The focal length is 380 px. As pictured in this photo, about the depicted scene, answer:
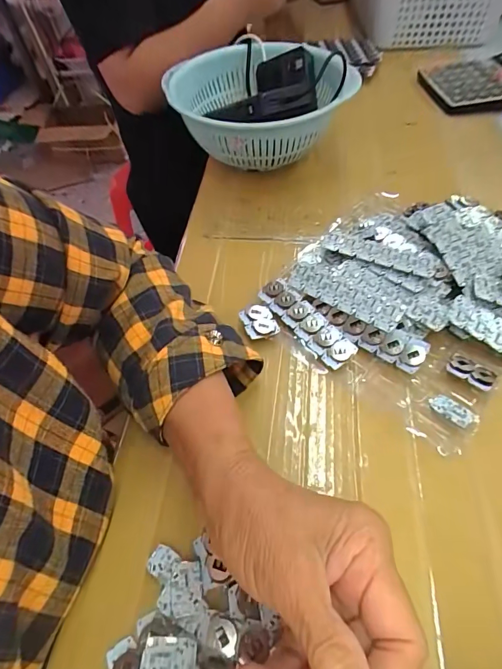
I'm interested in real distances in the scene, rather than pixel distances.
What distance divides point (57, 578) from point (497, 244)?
43.7cm

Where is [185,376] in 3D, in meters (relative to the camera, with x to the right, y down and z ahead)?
(-0.044, 0.029, 0.260)

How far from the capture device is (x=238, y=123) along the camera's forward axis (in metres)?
0.403

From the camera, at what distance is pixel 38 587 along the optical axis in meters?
0.206

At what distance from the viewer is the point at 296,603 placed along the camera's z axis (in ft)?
0.545

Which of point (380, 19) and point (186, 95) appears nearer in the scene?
point (186, 95)

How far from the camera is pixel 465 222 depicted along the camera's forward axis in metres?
0.382

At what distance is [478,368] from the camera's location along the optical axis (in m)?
0.317

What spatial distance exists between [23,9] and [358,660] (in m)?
2.083

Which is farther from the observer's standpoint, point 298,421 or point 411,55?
point 411,55

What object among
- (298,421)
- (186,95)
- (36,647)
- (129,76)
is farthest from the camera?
(129,76)

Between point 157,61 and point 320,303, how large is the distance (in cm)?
43.9

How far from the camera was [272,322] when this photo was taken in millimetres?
356

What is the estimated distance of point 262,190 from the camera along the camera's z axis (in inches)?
23.12

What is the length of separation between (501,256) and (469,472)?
207 millimetres

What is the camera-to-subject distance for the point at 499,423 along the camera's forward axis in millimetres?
296

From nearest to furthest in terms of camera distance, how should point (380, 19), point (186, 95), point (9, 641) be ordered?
point (9, 641) < point (186, 95) < point (380, 19)

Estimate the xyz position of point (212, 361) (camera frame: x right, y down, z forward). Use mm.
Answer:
(-27, 19, 268)

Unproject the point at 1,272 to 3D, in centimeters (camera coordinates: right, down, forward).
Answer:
(-14.3, -3.6, 22.0)

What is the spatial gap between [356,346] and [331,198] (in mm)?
337

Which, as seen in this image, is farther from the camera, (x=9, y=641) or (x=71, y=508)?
(x=71, y=508)

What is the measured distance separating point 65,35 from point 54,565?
184.6cm

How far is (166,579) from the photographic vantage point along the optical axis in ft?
0.814
